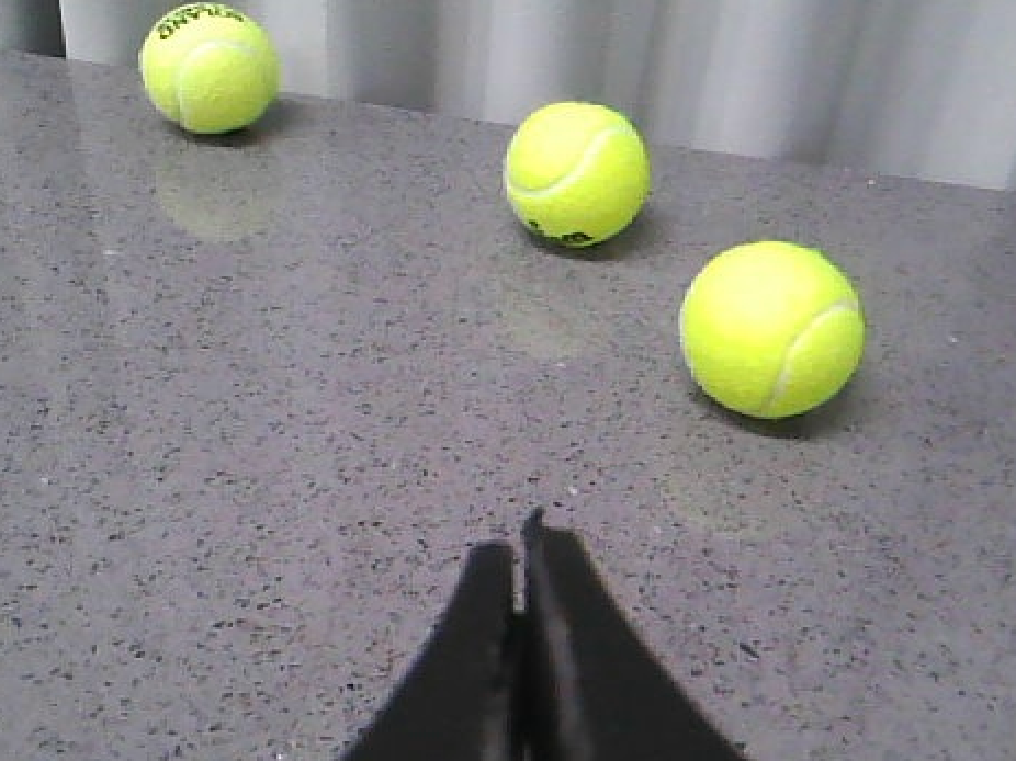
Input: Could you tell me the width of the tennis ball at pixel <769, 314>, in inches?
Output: 2.6 in
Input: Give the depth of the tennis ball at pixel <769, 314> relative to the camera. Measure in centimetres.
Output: 38.4 cm
